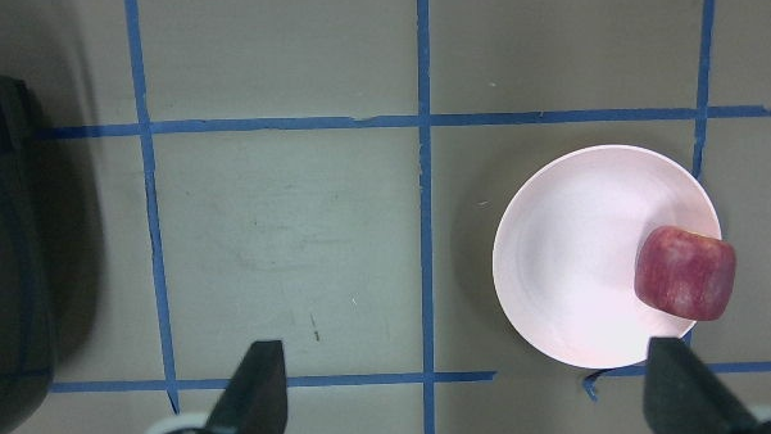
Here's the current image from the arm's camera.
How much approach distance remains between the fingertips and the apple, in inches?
Something like 12 inches.
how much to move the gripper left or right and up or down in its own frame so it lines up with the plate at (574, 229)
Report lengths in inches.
Move the gripper 5 inches right and 2 inches down.
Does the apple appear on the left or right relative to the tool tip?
I'm going with right.
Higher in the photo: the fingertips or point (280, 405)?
In the photo, the fingertips appear higher than point (280, 405).
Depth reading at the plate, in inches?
Depth: 21 inches.
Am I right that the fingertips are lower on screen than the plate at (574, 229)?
Yes.
